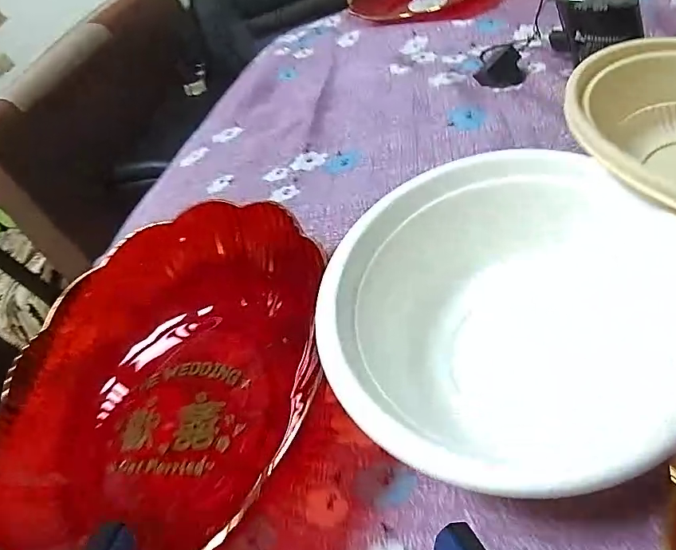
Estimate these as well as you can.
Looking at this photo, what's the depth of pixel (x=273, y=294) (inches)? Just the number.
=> 8.9
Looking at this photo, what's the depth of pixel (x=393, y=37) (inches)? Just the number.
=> 17.1
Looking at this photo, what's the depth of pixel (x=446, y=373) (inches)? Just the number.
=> 6.5
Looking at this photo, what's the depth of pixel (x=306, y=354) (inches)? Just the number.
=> 7.9
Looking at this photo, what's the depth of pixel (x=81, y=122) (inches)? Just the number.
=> 46.9
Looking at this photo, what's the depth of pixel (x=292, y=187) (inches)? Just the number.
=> 12.3
